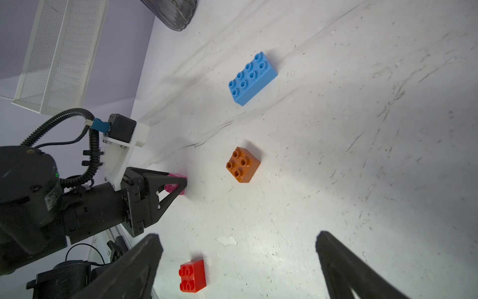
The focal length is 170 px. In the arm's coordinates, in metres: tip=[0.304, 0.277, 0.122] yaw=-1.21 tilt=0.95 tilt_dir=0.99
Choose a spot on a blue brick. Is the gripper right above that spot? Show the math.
Blue brick: pixel (251, 80)
Where the gripper would land: (301, 220)
Offset right in the image ~ -0.043 m
Offset up in the image ~ 0.161 m
Image right, in the arm's axes = (cos(yaw), sin(yaw)) = (cos(-1.21), sin(-1.21)) = (0.353, -0.936)
Image up, in the arm's axes = (-sin(yaw), cos(yaw)) = (0.936, 0.353)
Move = offset right * image right + offset up * image up = -0.043 * (0.353, -0.936) + 0.161 * (0.936, 0.353) = (0.136, 0.097) m
Target = tip + move = (0.304, 0.277) + (0.136, 0.097) = (0.440, 0.374) m
Distance to move = sqrt(0.136**2 + 0.097**2) = 0.167 m
Lined up (within 0.02 m)? 0.167 >= 0.02, so no
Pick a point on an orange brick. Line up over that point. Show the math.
Orange brick: pixel (243, 164)
Where the gripper would land: (301, 220)
Offset right in the image ~ -0.059 m
Offset up in the image ~ 0.057 m
Image right, in the arm's axes = (cos(yaw), sin(yaw)) = (cos(-1.21), sin(-1.21)) = (0.353, -0.936)
Image up, in the arm's axes = (-sin(yaw), cos(yaw)) = (0.936, 0.353)
Move = offset right * image right + offset up * image up = -0.059 * (0.353, -0.936) + 0.057 * (0.936, 0.353) = (0.033, 0.075) m
Target = tip + move = (0.304, 0.277) + (0.033, 0.075) = (0.337, 0.352) m
Distance to move = sqrt(0.033**2 + 0.075**2) = 0.082 m
Already lined up (within 0.02 m)? 0.082 >= 0.02, so no
